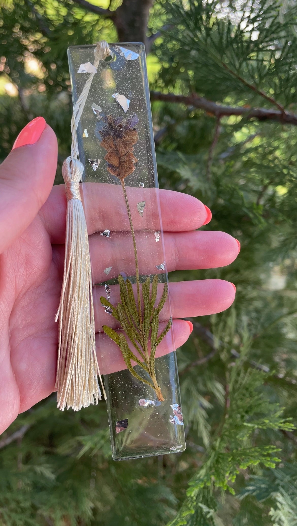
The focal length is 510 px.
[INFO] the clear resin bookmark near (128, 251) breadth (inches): 1.0
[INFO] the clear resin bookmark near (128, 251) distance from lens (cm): 18.5
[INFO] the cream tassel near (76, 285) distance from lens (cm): 17.4
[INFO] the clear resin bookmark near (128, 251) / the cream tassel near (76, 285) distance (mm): 24
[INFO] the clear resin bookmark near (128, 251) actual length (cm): 14.5
